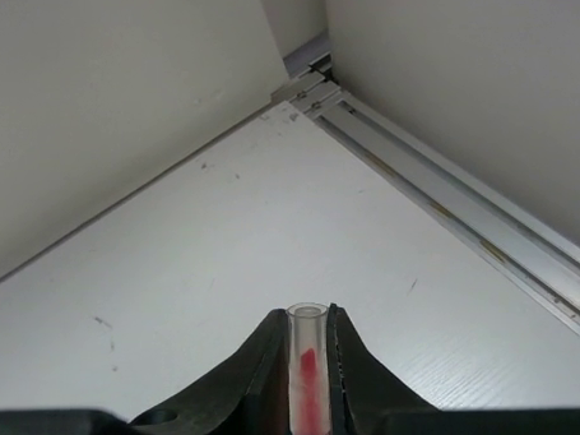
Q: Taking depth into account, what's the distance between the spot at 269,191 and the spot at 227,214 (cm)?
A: 4.3 cm.
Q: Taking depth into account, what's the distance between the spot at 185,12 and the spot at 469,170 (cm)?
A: 29.0 cm.
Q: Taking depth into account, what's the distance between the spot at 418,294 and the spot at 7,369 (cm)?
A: 33.7 cm.
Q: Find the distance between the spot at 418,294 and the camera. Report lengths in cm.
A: 34.7 cm.
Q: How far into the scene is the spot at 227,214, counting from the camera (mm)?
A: 457 mm.
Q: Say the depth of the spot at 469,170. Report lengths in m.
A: 0.439 m.
